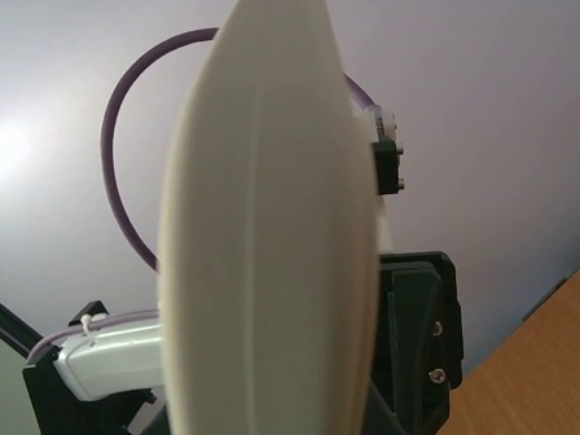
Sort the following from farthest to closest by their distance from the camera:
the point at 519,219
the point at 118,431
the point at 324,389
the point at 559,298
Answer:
1. the point at 519,219
2. the point at 559,298
3. the point at 118,431
4. the point at 324,389

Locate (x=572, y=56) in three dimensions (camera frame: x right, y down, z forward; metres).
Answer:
(0.386, -0.220, 0.683)

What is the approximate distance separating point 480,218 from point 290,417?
29.02 inches

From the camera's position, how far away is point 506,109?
70.5 centimetres

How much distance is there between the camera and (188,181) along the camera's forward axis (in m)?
0.069

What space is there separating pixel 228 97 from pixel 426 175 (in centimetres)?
69.4

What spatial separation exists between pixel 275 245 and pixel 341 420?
0.024 metres

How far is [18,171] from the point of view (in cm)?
73.2

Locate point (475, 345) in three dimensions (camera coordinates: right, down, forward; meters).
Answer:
(0.282, 0.192, 0.792)

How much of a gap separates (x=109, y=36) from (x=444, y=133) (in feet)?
1.606

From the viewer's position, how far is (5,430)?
36.13 inches

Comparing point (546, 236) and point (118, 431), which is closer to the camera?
point (118, 431)

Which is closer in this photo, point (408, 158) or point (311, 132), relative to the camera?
point (311, 132)

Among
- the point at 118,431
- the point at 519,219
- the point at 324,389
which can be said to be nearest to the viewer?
the point at 324,389

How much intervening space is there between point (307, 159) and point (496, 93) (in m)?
0.711

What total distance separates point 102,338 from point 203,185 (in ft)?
1.335

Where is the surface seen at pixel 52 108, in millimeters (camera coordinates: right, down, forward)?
(-341, -157, 705)

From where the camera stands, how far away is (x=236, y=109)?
71 millimetres

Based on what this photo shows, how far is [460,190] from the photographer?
2.421ft

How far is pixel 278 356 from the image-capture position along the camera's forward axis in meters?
0.064

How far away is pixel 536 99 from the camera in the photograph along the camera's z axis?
699 millimetres

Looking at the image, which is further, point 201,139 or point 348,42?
point 348,42

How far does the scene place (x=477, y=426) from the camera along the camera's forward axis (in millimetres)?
642
